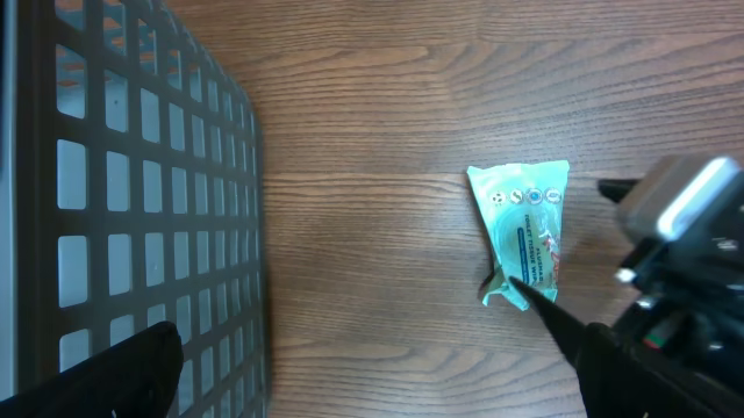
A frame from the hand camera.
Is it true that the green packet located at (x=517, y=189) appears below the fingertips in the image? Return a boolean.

false

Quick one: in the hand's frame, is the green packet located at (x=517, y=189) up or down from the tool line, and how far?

down 2.3 inches

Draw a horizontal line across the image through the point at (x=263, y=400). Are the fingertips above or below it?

above

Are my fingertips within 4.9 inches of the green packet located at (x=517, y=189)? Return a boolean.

false

